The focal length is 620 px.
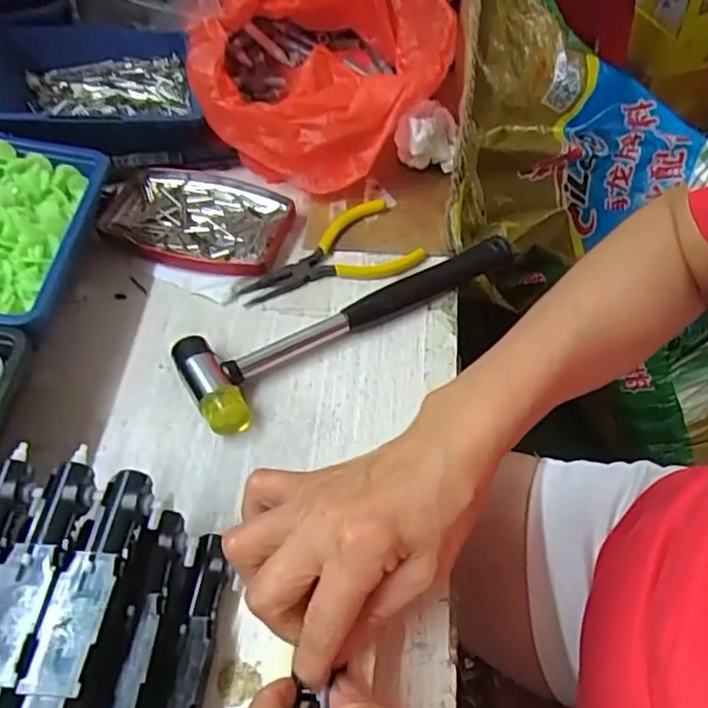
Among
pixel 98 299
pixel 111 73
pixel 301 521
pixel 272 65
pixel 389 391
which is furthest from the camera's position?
pixel 272 65

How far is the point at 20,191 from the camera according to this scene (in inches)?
16.14

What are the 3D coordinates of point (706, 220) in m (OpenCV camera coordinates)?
(0.165, -0.062, 0.278)

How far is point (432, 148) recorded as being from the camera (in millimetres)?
466

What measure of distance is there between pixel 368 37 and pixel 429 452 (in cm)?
42.8

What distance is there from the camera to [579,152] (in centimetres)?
81.8

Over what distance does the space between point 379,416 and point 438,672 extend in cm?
14.1

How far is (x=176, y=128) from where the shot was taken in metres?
0.47

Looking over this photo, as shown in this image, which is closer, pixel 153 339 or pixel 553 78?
pixel 153 339

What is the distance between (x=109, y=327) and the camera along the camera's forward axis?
41.8 centimetres

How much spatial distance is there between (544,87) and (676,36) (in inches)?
35.02

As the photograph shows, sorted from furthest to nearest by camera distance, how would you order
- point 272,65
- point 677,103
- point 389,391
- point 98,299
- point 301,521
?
1. point 677,103
2. point 272,65
3. point 98,299
4. point 389,391
5. point 301,521

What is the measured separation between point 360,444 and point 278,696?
0.15 meters

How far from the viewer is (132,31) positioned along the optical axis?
55.2 cm

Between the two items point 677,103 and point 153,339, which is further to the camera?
point 677,103

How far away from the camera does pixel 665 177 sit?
2.704 ft

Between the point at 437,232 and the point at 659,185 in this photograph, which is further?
the point at 659,185

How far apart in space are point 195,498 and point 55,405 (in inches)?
4.25

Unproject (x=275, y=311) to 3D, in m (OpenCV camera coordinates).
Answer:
(-0.050, -0.028, 0.419)

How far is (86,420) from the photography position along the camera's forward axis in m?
0.38

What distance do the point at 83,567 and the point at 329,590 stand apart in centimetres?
10.4

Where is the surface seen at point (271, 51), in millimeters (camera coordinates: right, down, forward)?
(-71, -269, 575)

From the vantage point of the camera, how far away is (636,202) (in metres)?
0.84
